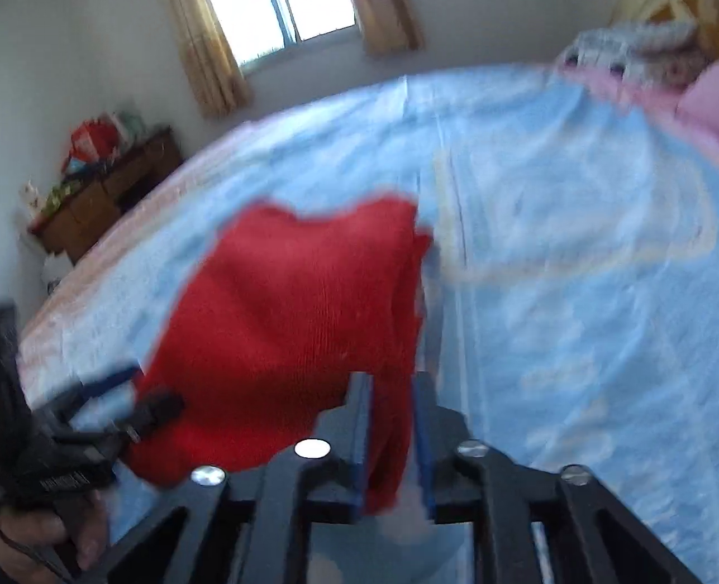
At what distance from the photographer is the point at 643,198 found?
225mm

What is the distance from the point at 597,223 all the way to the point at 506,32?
198.0cm

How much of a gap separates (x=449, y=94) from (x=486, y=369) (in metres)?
0.765

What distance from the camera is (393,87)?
1.042 metres

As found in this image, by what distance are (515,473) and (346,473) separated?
3.9 cm

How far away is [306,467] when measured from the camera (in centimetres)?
6.9

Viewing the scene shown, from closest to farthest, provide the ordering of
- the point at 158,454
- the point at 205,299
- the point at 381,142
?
the point at 158,454 < the point at 205,299 < the point at 381,142

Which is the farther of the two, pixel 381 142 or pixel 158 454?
pixel 381 142

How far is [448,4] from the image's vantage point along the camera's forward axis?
1.384 m

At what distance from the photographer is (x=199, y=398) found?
0.556 feet

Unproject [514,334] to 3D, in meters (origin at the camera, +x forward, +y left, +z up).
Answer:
(0.185, -0.090, -0.025)

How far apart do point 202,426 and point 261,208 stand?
242mm

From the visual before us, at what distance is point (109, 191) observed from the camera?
1606 mm

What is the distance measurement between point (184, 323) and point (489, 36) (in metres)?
2.129

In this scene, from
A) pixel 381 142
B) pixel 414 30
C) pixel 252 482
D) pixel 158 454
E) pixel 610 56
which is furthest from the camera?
pixel 414 30

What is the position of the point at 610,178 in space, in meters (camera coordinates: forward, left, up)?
(0.266, -0.253, 0.117)

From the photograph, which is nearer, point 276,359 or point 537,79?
point 276,359

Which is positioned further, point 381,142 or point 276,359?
point 381,142

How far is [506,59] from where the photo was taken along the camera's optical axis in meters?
1.530

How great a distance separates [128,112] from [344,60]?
1762mm

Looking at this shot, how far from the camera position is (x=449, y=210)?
0.304 meters

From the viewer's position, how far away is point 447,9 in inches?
55.33

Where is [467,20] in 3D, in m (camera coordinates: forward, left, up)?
(1.428, -0.580, 1.558)
